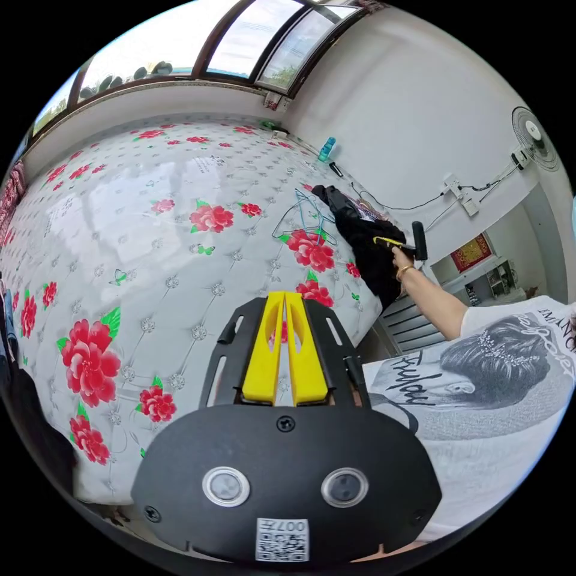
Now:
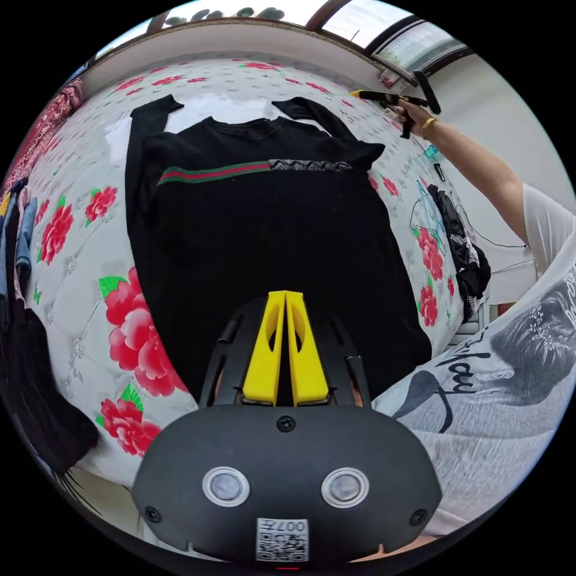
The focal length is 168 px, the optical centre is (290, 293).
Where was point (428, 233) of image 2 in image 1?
[306, 233]
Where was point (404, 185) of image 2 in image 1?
[273, 200]
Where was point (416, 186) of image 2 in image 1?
[292, 194]
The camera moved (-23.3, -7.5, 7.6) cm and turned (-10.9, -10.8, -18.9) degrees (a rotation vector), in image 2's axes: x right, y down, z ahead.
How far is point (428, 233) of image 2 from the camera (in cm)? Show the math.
Same point in image 1: (306, 233)
Lens distortion: too large to triangulate
Depth by eye ~ 45.1 cm
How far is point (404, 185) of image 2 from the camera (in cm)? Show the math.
Same point in image 1: (273, 200)
Lens distortion: too large to triangulate
Depth by eye ~ 45.3 cm
